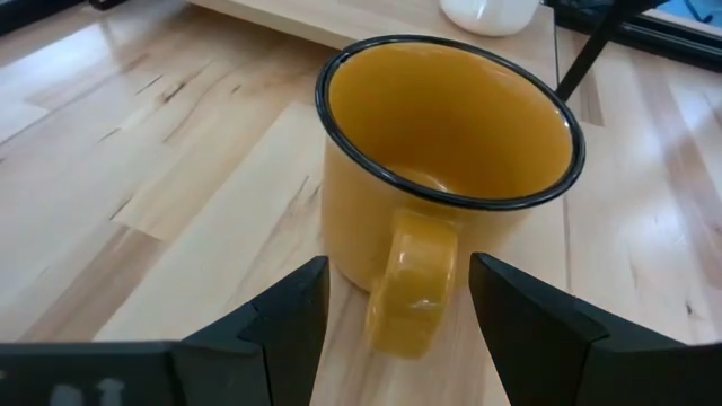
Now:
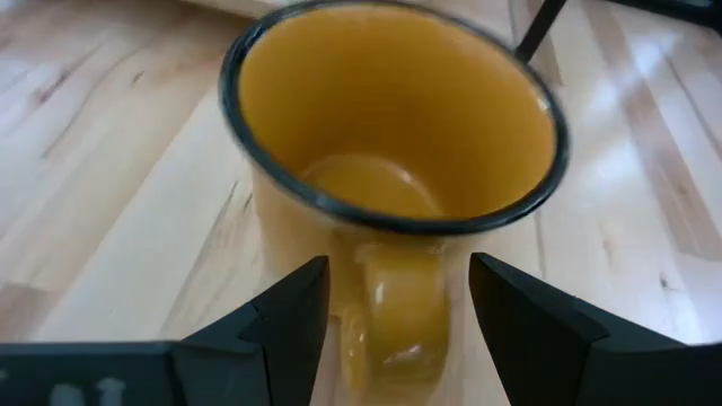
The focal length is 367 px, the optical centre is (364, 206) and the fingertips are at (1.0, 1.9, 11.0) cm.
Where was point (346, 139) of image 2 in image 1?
[402, 148]
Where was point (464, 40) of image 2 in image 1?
[502, 72]
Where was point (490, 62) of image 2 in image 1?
[522, 90]
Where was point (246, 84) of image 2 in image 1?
[334, 91]
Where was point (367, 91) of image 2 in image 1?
[423, 110]
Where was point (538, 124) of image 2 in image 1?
[560, 135]
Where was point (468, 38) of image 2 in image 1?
[506, 71]
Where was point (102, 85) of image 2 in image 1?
[209, 93]
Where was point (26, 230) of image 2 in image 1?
[148, 194]
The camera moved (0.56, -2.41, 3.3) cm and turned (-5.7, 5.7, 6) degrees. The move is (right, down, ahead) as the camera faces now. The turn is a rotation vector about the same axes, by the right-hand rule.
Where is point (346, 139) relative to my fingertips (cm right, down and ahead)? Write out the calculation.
Same point in image 1: (402, 148)
Lens distortion: small
With the camera's turn undone = (402, 148) rotated by (5.7, -5.7, -6) degrees = (358, 108)
Shift in y = 108 − 139 = -31 px
Pixels from centre = 108 − 206 = -98 px
Depth = (focal length × move down − pixels from centre × move ahead) ÷ shift = (367 × (-2.41) − (-98) × 3.3) ÷ (-31) = (-884.47 − (-323.4)) ÷ (-31) = -561.07 ÷ (-31) = 18.1 cm
Right of the camera = (x − centre x) × depth ÷ focal length = (346 − 364) × 18.1 ÷ 367 = -0.9 cm
Down from the camera = (y − centre y) × depth ÷ focal length = (139 − 206) × 18.1 ÷ 367 = -3.3 cm
Offset = (right, down, depth) − fingertips = (-0.9, -3.3, 18.1) − (1.0, 1.9, 11.0) = (-1.9, -5.2, 7.1) cm
If I closed now, would that point be between the fingertips? no
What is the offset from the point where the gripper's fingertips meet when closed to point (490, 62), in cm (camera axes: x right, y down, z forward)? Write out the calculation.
Same point in image 1: (522, 90)
Lens distortion: small
With the camera's turn undone = (522, 90) rotated by (5.7, -5.7, -6) degrees = (471, 39)
Shift in y = 39 − 62 = -23 px
Pixels from centre = 39 − 206 = -167 px
Depth = (focal length × move down − pixels from centre × move ahead) ÷ shift = (367 × (-2.41) − (-167) × 3.3) ÷ (-23) = (-884.47 − (-551.1)) ÷ (-23) = -333.37 ÷ (-23) = 14.5 cm
Right of the camera = (x − centre x) × depth ÷ focal length = (490 − 364) × 14.5 ÷ 367 = 5.0 cm
Down from the camera = (y − centre y) × depth ÷ focal length = (62 − 206) × 14.5 ÷ 367 = -5.7 cm
Offset = (right, down, depth) − fingertips = (5.0, -5.7, 14.5) − (1.0, 1.9, 11.0) = (4.0, -7.6, 3.5) cm
If I closed now, would that point be between the fingertips? no
